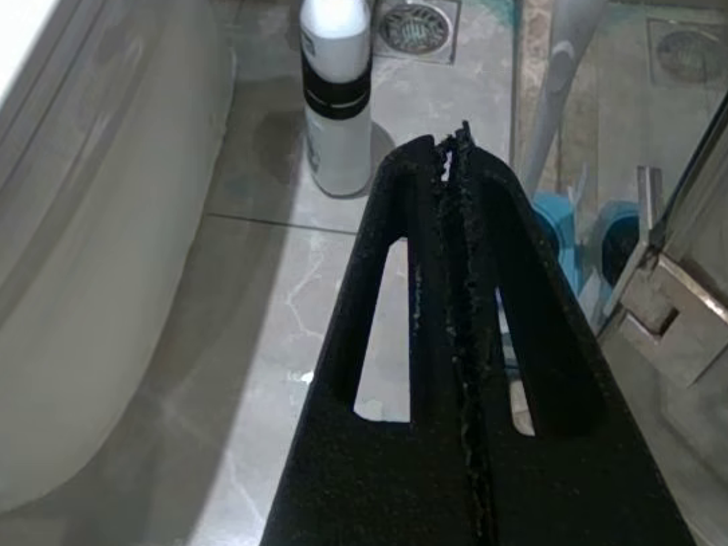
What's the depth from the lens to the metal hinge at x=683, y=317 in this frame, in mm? 481 mm.
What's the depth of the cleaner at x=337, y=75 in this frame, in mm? 738 mm.
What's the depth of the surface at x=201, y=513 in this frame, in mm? 747 mm.
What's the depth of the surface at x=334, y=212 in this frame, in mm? 879 mm.
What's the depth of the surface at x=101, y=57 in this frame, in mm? 471 mm.
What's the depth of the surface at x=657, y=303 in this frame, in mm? 494 mm.
